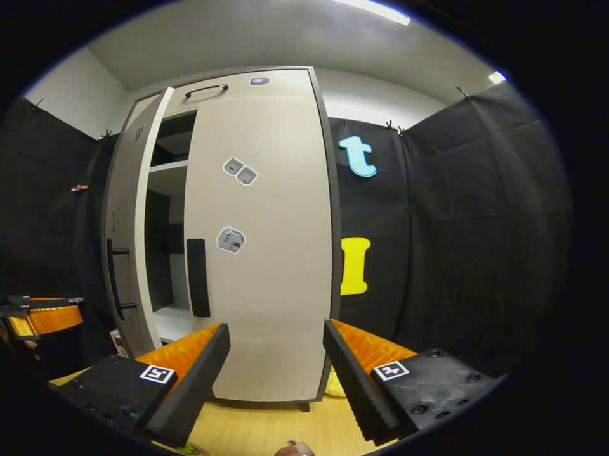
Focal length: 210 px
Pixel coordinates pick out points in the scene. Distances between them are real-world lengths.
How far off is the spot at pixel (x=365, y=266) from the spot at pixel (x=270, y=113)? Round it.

0.85 metres

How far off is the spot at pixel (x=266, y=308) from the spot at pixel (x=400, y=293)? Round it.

0.93 metres

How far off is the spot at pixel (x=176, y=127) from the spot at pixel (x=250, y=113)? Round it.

0.25 metres

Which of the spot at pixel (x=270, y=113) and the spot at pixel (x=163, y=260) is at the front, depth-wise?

the spot at pixel (x=270, y=113)

